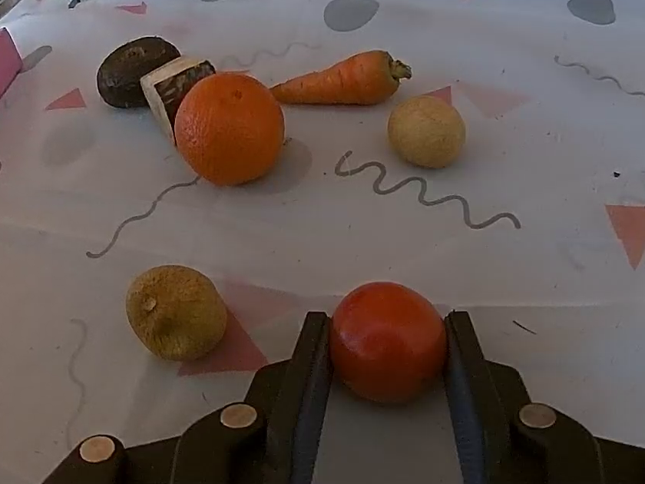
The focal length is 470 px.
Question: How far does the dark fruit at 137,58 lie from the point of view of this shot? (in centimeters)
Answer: About 18.9 cm

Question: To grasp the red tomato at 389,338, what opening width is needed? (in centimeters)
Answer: About 2.7 cm

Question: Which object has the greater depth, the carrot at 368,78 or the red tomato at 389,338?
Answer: The carrot

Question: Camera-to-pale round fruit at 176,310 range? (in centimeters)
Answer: About 10.6 cm

